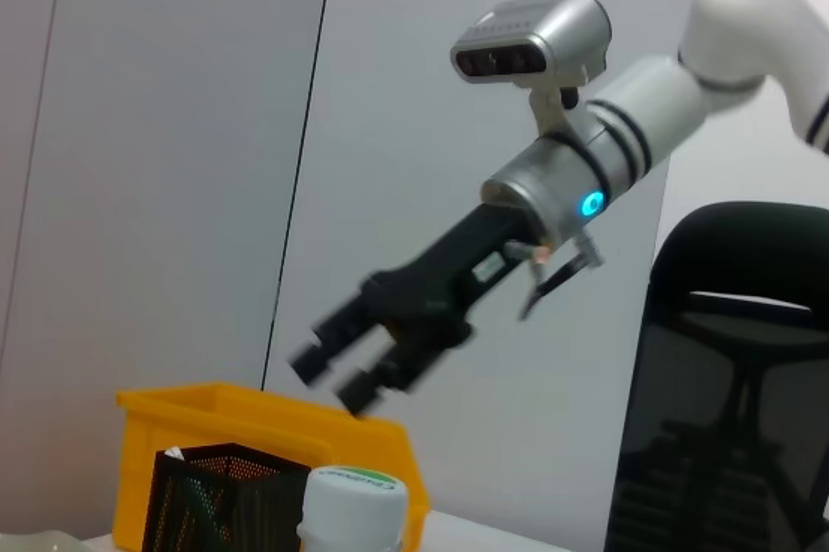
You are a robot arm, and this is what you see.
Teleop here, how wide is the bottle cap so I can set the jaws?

31 millimeters

